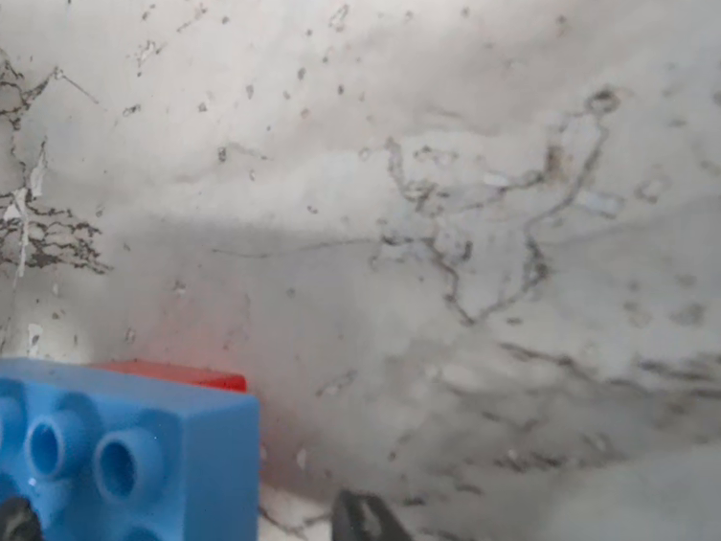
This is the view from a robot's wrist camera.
**Question:** Distance between the blue lego brick near (126, 496) and the spot at (321, 394) please
**Answer:** Approx. 47 millimeters

**Question:** The blue lego brick near (126, 496) is less than 57 millimeters from camera, true? Yes or no?
**Answer:** No

**Question:** Quick one: the spot at (244, 529) nearer the lens than the spot at (237, 281)? Yes or no?
**Answer:** Yes

**Question:** Report the depth value at the spot at (359, 289).
**Answer:** Approx. 122 millimeters

**Question:** Which is nearer in depth, the spot at (321, 394) or the spot at (711, 259)?
**Answer:** The spot at (711, 259)

